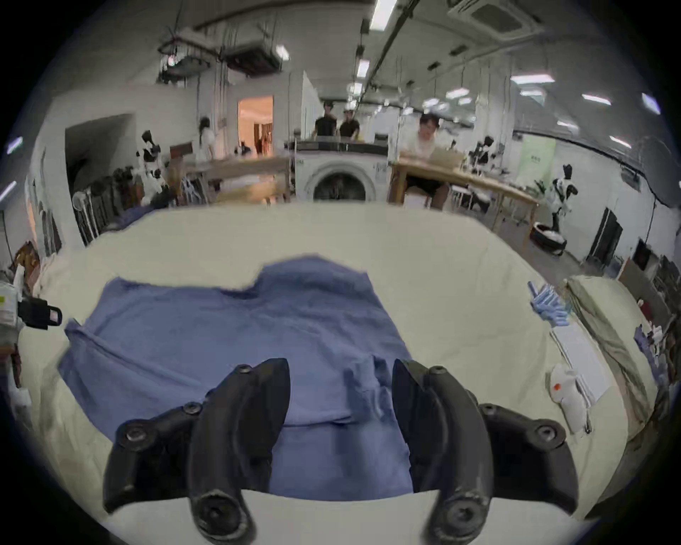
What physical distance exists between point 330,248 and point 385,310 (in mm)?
227

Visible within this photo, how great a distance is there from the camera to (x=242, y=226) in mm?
591

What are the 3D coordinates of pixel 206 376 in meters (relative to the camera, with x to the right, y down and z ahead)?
(-0.169, 0.132, 0.196)

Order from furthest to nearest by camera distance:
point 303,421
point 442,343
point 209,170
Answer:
point 209,170 > point 442,343 > point 303,421

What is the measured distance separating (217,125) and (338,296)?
21.368 ft

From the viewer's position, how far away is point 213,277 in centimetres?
36.6

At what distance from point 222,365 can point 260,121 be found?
6950 mm

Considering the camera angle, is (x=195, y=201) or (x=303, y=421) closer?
(x=303, y=421)

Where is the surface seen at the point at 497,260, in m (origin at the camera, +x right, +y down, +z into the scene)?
(0.491, -0.037, 0.504)

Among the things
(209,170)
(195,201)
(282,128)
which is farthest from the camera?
(282,128)

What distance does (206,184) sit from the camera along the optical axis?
1.400 metres

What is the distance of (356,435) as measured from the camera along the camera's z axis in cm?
16.4

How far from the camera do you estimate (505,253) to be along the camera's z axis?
56.2 cm

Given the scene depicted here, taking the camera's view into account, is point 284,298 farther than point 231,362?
Yes

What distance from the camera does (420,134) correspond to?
162.3cm

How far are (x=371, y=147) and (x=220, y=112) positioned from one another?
5910 millimetres

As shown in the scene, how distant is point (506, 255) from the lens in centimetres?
54.4

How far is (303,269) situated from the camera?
0.312m

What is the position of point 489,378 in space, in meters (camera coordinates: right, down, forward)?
(0.212, 0.151, 0.210)

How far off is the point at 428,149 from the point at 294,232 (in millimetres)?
1907

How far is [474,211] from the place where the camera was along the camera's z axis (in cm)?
327.3

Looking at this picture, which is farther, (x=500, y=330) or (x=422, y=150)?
(x=422, y=150)

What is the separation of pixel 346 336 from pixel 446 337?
0.157m
